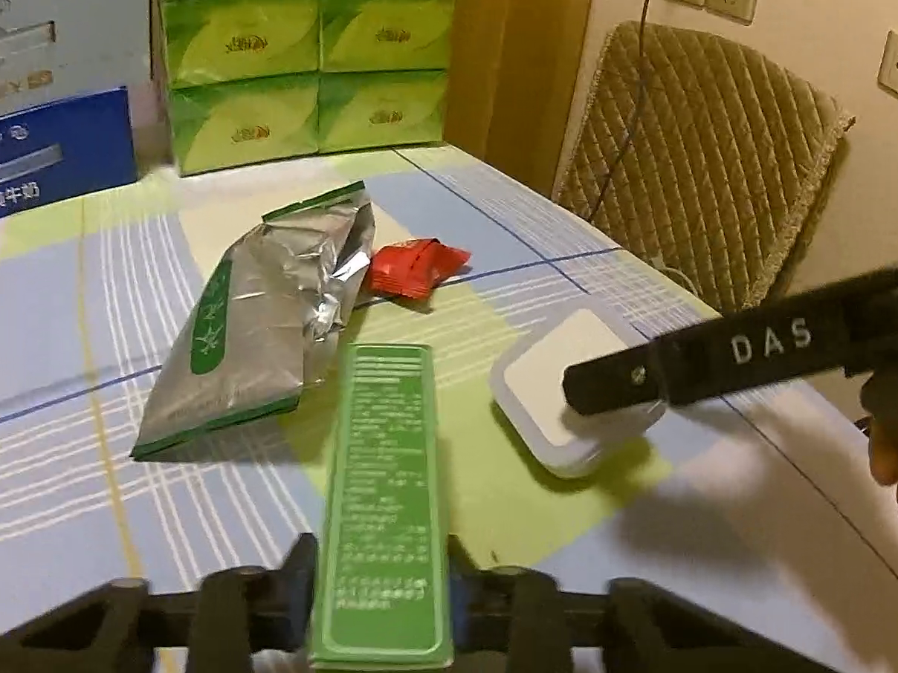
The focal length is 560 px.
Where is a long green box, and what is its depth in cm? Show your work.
Location: (386, 473)
Edge pixels: (323, 518), (448, 518)
Apparent span = 448 - 323 = 125 px
Real span ≈ 3.0 cm
Depth = focal length * real span / apparent span = 560 * 3.0 / 125 = 13.4 cm
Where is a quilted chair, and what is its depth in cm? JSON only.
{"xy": [706, 161], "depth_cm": 64.7}
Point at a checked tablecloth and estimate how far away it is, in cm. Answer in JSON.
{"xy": [15, 473], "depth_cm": 20.2}
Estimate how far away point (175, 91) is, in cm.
38.1
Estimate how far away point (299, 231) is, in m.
0.284
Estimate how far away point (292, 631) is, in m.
0.101
